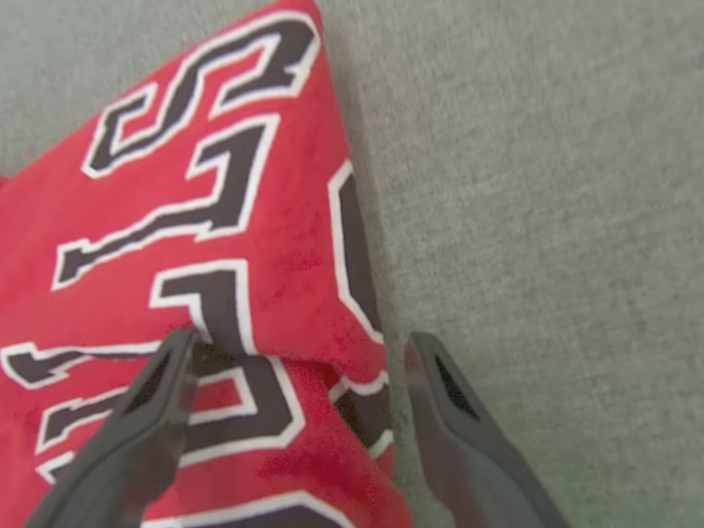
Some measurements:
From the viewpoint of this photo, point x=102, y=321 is 4.2 inches away.
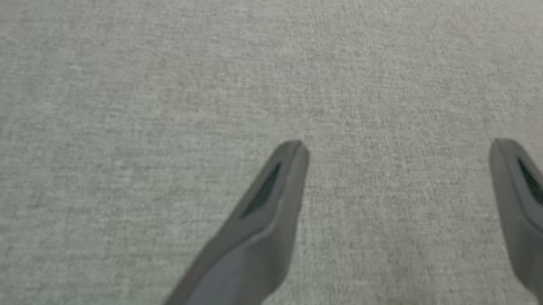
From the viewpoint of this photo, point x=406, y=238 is 5.2 inches away.
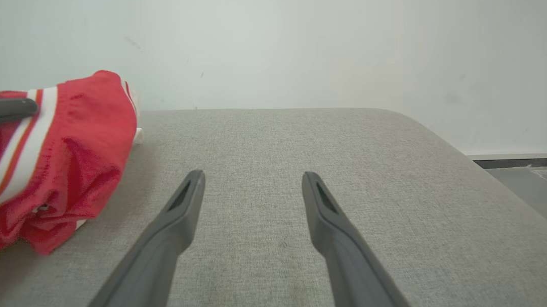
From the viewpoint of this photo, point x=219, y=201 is 8.9 inches away.
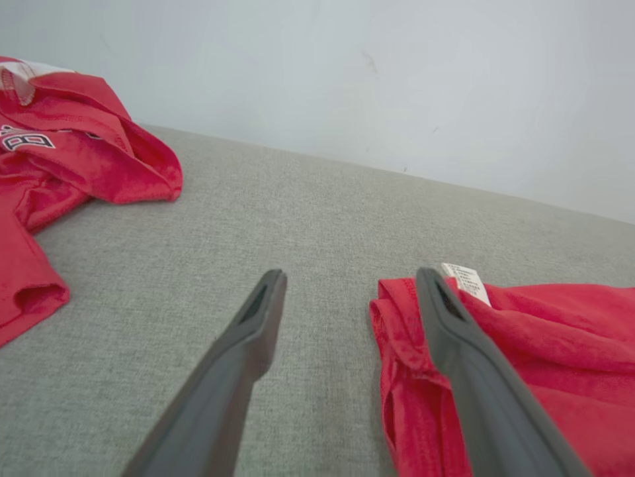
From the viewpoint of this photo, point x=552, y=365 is 6.9 inches away.
